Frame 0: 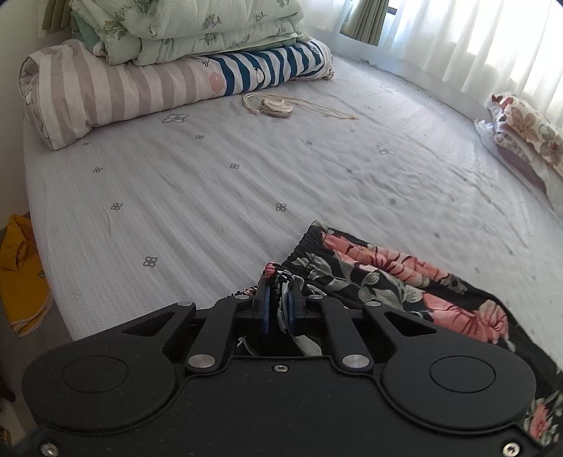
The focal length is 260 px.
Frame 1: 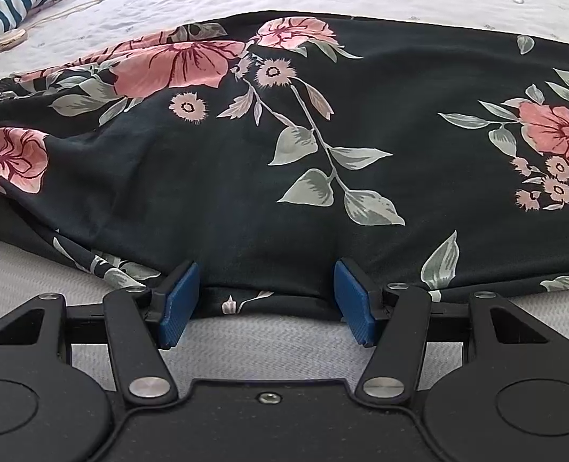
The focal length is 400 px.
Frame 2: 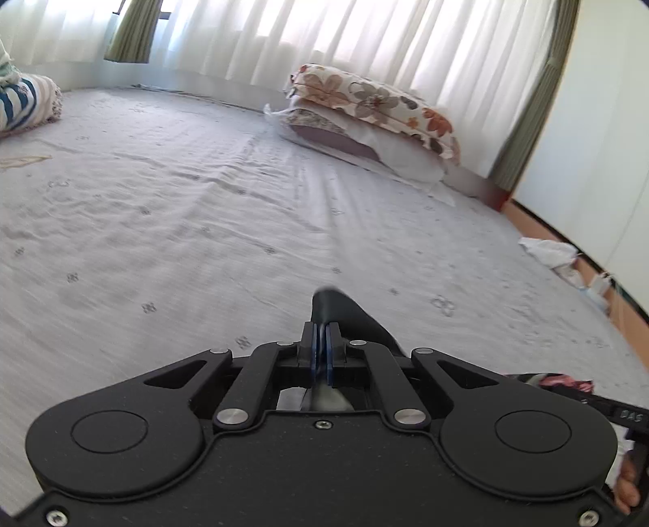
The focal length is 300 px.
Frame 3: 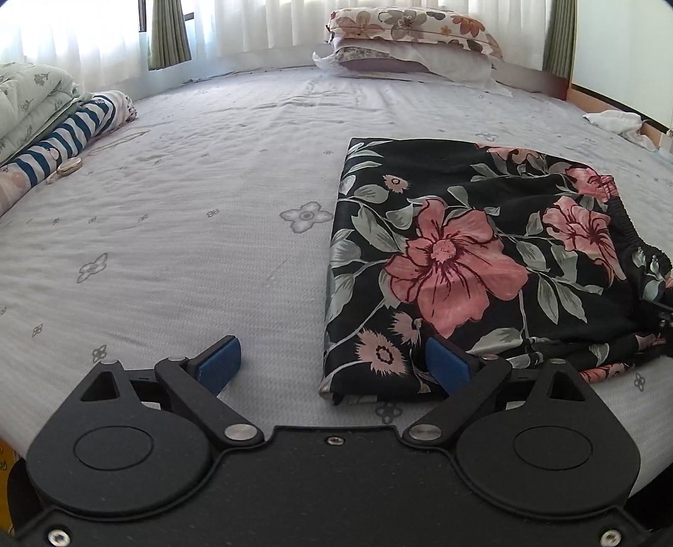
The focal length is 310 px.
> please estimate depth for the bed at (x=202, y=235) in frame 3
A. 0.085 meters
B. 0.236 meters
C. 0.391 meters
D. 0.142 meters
B
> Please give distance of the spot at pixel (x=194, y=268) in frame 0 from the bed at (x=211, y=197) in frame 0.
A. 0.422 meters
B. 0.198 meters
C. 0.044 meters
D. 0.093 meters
D
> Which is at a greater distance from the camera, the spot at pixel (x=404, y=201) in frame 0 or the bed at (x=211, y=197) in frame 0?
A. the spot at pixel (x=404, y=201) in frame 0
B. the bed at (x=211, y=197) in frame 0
A
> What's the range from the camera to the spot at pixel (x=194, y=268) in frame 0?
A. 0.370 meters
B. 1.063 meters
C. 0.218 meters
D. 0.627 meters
C
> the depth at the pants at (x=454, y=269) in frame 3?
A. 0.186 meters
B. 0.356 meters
A
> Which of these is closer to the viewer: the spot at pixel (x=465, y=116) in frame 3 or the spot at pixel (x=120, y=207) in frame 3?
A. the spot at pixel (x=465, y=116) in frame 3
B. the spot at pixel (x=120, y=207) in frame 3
B
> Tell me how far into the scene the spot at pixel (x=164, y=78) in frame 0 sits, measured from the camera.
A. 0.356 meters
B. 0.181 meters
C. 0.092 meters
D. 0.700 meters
A
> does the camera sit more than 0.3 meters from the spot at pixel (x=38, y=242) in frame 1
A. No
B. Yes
A
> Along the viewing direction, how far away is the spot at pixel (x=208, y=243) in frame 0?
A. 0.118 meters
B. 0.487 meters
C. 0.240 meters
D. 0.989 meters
C
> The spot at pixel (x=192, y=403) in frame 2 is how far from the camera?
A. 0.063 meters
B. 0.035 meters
A
